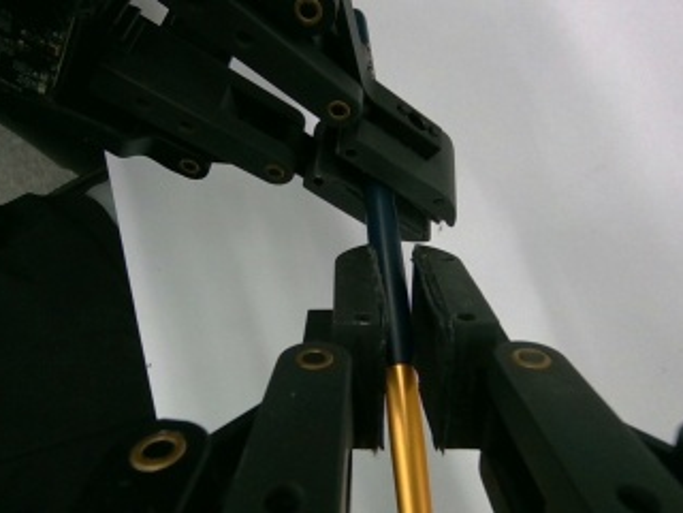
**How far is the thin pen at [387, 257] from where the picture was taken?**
approximately 0.093 meters

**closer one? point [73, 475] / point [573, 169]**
point [573, 169]

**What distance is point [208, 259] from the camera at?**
approximately 0.210 meters

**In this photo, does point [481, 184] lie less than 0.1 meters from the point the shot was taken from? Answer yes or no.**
no

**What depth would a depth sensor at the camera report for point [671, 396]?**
approximately 0.158 meters

